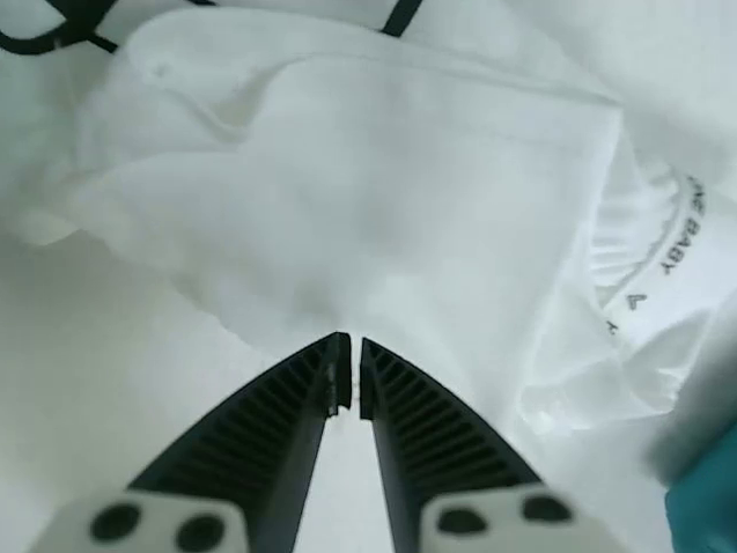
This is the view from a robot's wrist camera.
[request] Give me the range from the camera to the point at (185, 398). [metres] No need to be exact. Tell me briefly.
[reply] The point at (185, 398) has a depth from the camera of 0.18 m.
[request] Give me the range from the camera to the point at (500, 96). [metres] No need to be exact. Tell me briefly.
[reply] The point at (500, 96) has a depth from the camera of 0.13 m.
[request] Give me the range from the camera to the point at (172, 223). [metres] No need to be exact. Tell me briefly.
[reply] The point at (172, 223) has a depth from the camera of 0.14 m.
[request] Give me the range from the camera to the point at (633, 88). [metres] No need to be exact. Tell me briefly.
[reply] The point at (633, 88) has a depth from the camera of 0.13 m.
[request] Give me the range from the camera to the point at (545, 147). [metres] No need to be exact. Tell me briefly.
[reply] The point at (545, 147) has a depth from the camera of 0.13 m.
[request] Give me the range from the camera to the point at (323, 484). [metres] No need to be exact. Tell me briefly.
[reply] The point at (323, 484) has a depth from the camera of 0.20 m.
